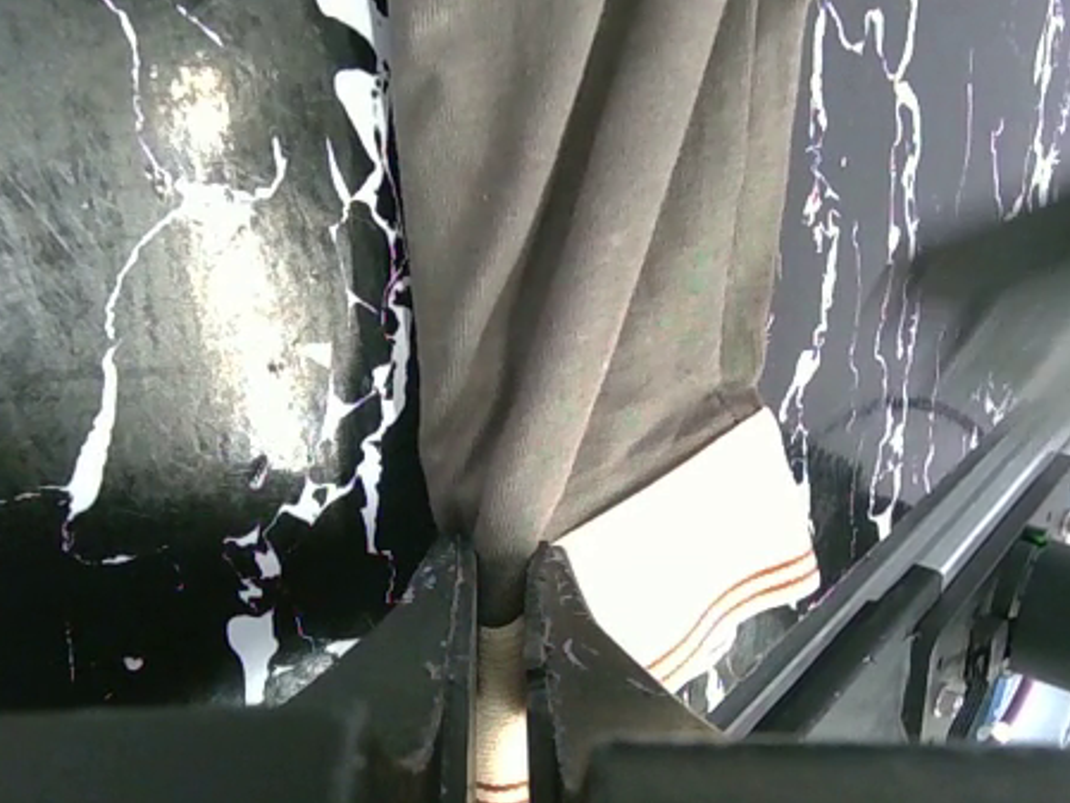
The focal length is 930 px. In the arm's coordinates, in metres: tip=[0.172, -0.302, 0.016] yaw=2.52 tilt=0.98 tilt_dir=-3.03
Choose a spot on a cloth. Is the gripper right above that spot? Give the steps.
Cloth: pixel (599, 20)
Where the gripper would land: (463, 548)
Error right in the image ≈ 0.013 m
Error up in the image ≈ 0.082 m
Image right, in the arm's axes = (cos(yaw), sin(yaw)) = (cos(2.52), sin(2.52)) = (-0.813, 0.582)
Image up, in the arm's axes = (-sin(yaw), cos(yaw)) = (-0.582, -0.813)
Move = error right × image right + error up × image up = 0.013 × (-0.813, 0.582) + 0.082 × (-0.582, -0.813) = (-0.058, -0.059) m
Target = tip + move = (0.172, -0.302) + (-0.058, -0.059) = (0.114, -0.361) m
Distance to move = √((-0.058)² + (-0.059)²) = 0.083 m
Lined up (within 0.02 m)? 0.083 ≥ 0.02, so no
